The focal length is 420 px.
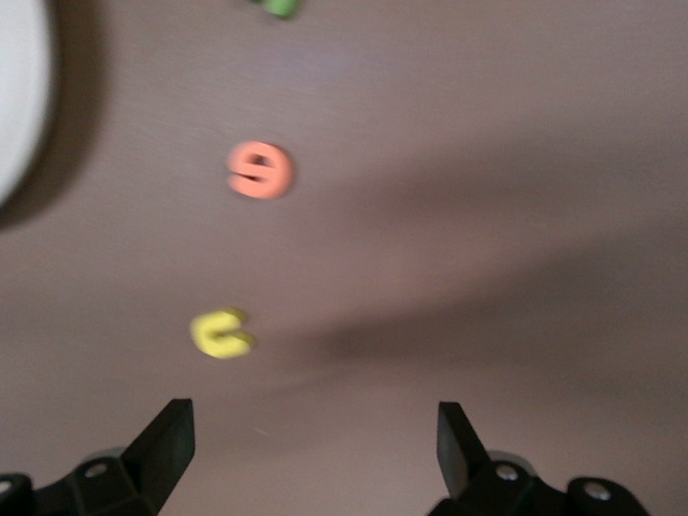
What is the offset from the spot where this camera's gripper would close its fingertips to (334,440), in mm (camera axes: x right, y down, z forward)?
(4, 43, 73)

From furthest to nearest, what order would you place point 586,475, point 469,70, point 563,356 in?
point 586,475
point 563,356
point 469,70

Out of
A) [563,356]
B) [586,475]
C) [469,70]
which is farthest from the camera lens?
[586,475]

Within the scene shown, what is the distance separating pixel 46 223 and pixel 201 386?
120 mm

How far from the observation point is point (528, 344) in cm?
21.2

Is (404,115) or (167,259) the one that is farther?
(167,259)

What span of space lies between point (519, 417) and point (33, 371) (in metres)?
0.278

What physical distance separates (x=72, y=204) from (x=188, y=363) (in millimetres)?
103

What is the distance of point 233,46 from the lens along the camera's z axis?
18.8 cm

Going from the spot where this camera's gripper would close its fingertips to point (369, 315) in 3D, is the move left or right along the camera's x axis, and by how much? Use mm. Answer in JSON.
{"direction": "right", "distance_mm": 22}

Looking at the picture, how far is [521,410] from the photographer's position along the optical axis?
0.222m

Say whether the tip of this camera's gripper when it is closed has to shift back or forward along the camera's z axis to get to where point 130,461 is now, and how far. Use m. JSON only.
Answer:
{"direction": "back", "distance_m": 0.051}

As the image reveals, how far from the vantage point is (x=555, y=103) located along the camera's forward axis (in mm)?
183

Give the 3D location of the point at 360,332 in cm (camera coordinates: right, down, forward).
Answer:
(0.7, 3.8, 21.8)

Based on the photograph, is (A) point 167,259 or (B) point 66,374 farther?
(B) point 66,374

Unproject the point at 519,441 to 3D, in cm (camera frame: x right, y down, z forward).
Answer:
(9.5, 10.0, 22.7)

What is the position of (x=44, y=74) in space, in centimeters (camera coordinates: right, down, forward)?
(-12.9, -7.9, 17.5)

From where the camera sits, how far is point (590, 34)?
0.175 m

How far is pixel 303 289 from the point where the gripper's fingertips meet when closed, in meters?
0.068

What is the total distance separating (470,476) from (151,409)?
198 millimetres

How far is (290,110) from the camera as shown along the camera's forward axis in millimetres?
193

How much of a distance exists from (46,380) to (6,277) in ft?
0.208

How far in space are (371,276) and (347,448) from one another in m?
0.104

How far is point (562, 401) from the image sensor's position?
21.9cm

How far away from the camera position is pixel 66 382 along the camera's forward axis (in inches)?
9.49

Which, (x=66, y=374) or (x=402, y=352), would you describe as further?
(x=66, y=374)

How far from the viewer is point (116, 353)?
23.3 cm
